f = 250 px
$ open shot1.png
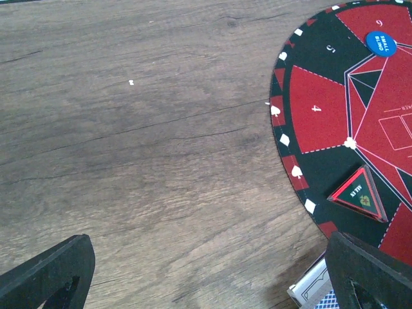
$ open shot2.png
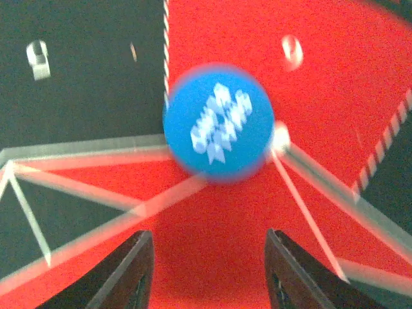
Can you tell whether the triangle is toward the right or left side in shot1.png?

Right

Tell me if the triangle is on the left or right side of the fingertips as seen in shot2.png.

Left

